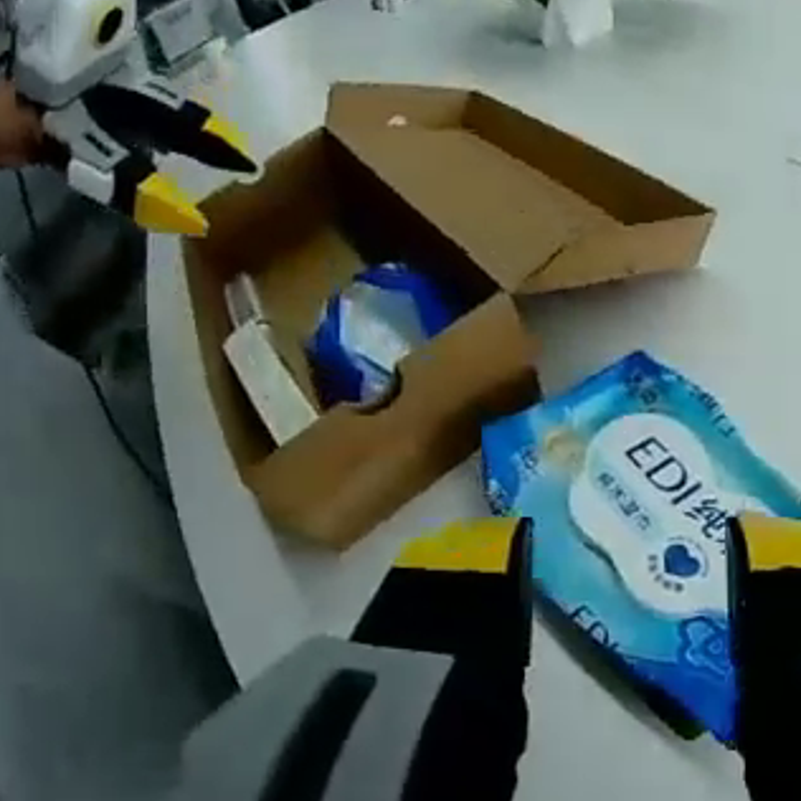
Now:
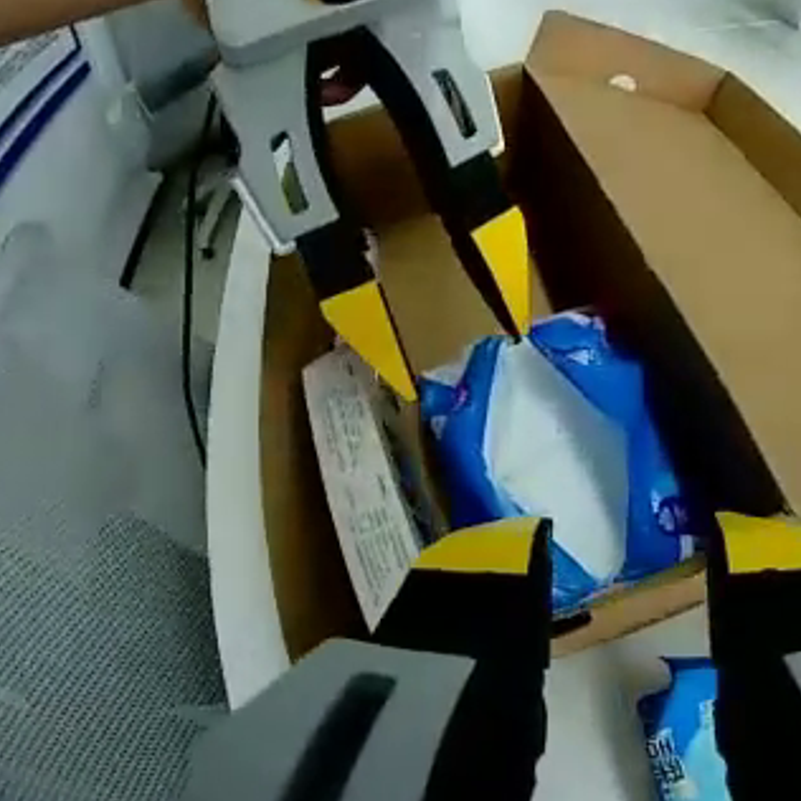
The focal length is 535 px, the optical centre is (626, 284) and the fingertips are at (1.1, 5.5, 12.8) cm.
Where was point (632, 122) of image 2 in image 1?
[410, 145]
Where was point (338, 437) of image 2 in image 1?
[252, 367]
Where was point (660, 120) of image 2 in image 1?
[430, 139]
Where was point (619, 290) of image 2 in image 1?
[411, 241]
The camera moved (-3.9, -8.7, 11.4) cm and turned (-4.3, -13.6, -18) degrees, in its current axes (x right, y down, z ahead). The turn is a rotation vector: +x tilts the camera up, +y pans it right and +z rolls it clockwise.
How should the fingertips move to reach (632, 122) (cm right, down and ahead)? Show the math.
Match in image 1: (410, 145)
Lens distortion: too large to triangulate
Estimated depth ≈ 30.6 cm
Right of the camera ≈ 0.4 cm
Down from the camera ≈ -9.6 cm
Offset = (right, down, depth) - fingertips = (0.4, -9.6, 30.6) - (1.1, 5.5, 12.8) = (-0.7, -15.1, 17.8) cm
Between the fingers? no
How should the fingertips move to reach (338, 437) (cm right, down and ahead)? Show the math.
Match in image 1: (252, 367)
Lens distortion: too large to triangulate
Estimated depth ≈ 17.4 cm
Right of the camera ≈ -10.8 cm
Down from the camera ≈ 5.7 cm
Offset = (right, down, depth) - fingertips = (-10.8, 5.7, 17.4) - (1.1, 5.5, 12.8) = (-11.9, 0.2, 4.6) cm
Between the fingers? no
